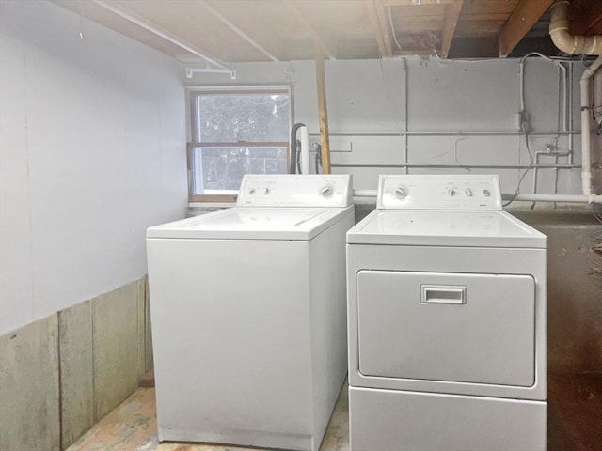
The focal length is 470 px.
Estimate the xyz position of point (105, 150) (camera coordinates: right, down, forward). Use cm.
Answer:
(-102, -39, 247)

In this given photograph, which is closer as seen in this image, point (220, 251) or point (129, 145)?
point (220, 251)

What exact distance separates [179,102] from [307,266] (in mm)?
2098

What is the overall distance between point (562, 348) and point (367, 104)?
2.01 meters

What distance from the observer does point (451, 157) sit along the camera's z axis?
325 cm

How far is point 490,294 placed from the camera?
1.64 meters

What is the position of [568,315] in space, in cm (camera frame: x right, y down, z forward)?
(163, 55, 289)

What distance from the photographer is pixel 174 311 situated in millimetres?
1946

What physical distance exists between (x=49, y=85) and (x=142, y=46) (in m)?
0.95

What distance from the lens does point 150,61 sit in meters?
3.01

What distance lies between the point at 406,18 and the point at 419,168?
3.36 feet

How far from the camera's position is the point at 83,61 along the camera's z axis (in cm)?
232

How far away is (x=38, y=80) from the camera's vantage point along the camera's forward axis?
202cm

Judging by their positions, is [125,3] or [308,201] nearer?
[125,3]

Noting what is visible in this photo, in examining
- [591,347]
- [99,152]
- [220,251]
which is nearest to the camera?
[220,251]

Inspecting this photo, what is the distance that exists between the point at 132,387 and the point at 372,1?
2.36 metres

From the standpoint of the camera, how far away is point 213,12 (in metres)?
2.27

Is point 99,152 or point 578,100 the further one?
point 578,100

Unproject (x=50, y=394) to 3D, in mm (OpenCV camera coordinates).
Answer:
(-1077, 726, 2031)

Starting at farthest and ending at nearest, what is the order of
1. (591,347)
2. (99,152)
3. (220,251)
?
(591,347), (99,152), (220,251)

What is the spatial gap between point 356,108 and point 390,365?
6.77 feet

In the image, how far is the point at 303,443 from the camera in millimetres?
1926

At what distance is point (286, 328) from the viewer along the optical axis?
1.86 meters
